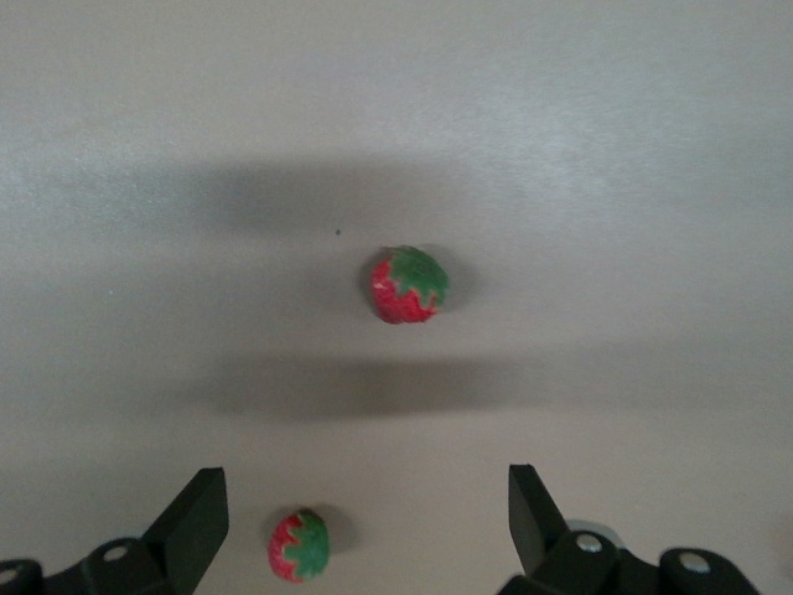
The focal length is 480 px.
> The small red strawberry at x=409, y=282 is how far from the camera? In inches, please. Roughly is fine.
8 in
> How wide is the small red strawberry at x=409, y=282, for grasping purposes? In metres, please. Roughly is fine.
0.03 m
